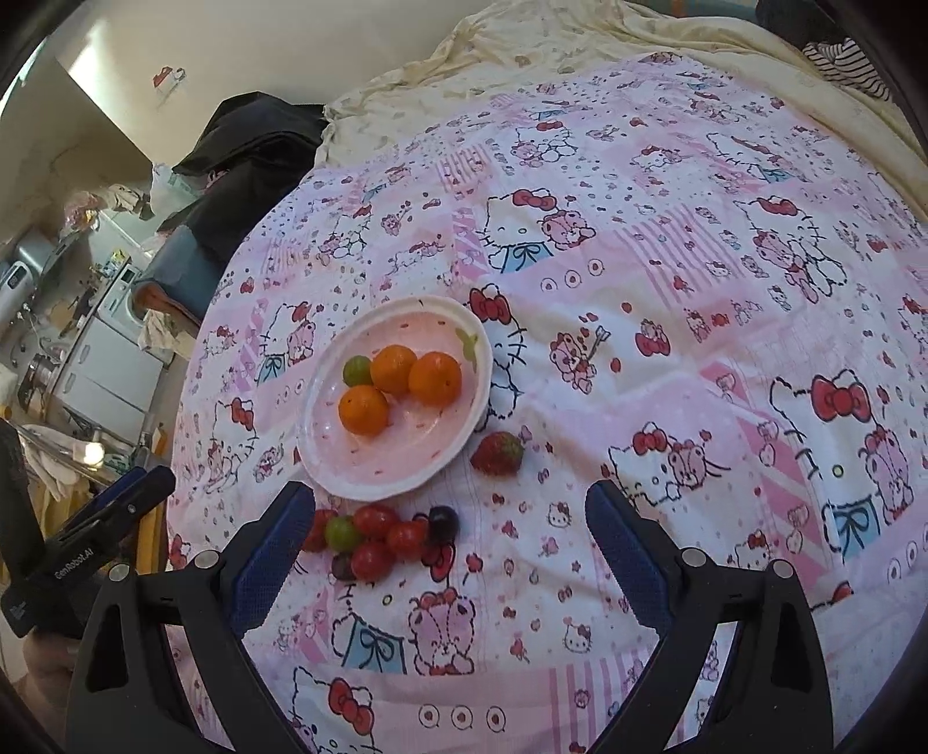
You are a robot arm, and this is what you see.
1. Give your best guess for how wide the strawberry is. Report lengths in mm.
I'd put it at 31 millimetres.
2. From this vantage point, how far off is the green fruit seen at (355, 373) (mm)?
The camera is 330 millimetres from the green fruit seen at (355, 373).
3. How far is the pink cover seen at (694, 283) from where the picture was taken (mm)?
218 millimetres, roughly.
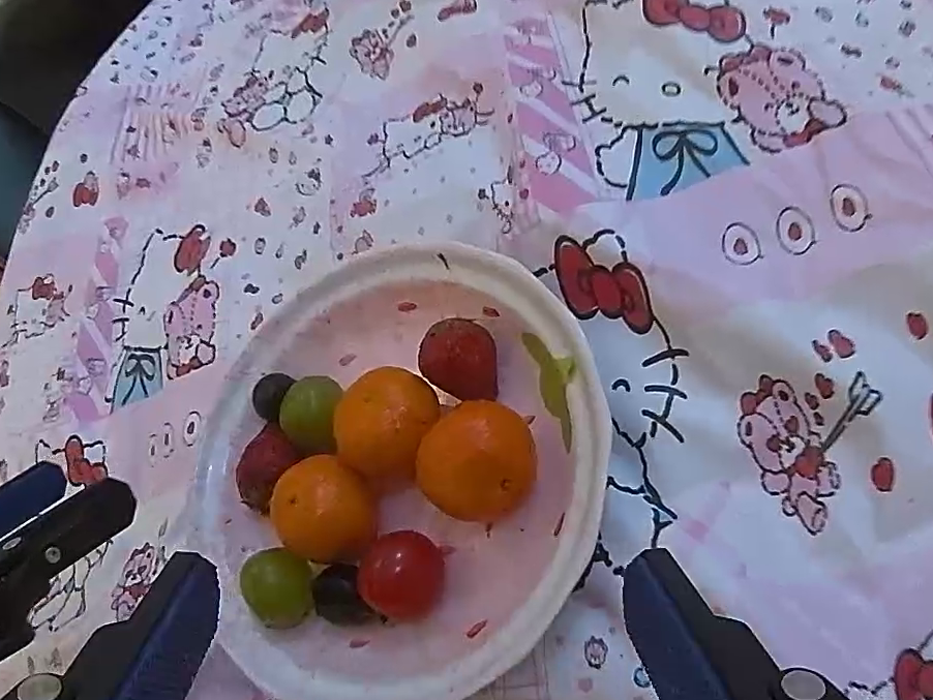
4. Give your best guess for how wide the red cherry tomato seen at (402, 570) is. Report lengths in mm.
I'd put it at 32 millimetres.
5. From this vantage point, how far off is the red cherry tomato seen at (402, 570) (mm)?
The camera is 225 millimetres from the red cherry tomato seen at (402, 570).
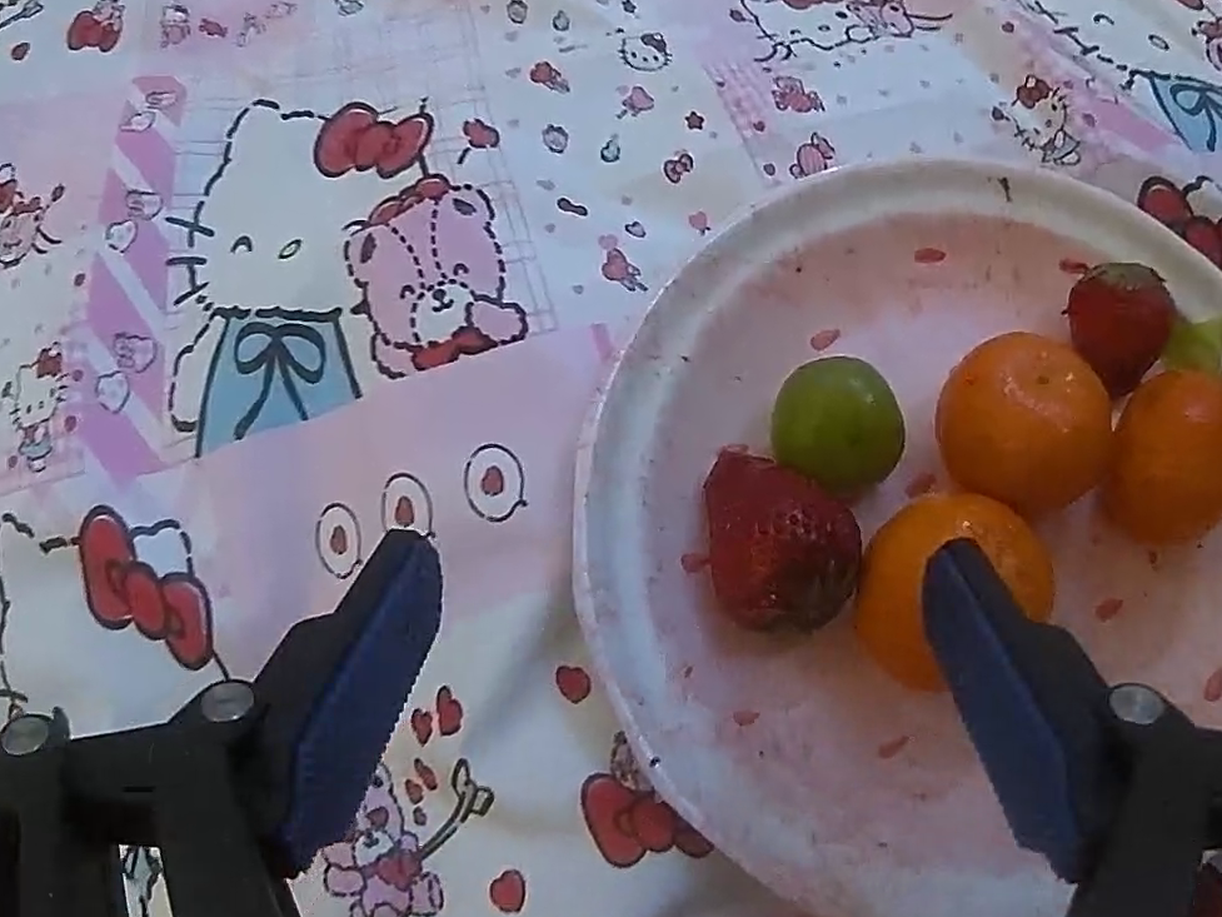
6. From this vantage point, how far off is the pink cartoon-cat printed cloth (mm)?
The camera is 221 millimetres from the pink cartoon-cat printed cloth.
